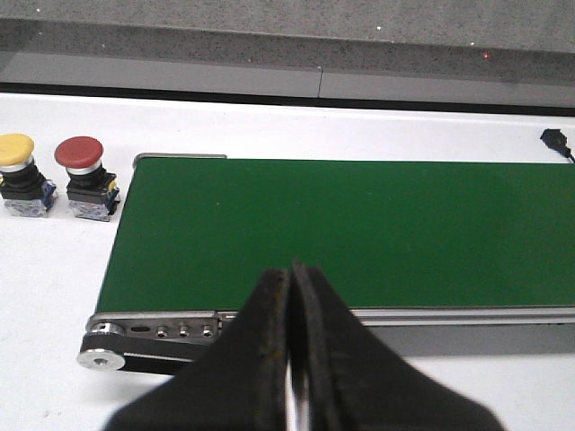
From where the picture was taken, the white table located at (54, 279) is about 373 mm away.
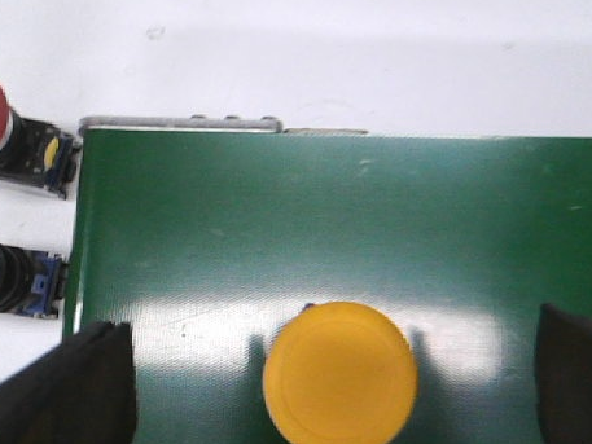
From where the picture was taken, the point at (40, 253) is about 290 mm away.
